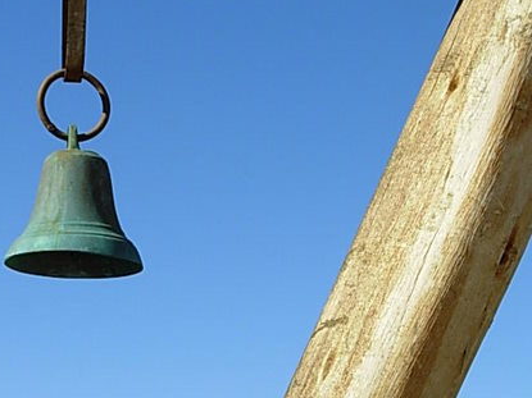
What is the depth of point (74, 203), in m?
2.51
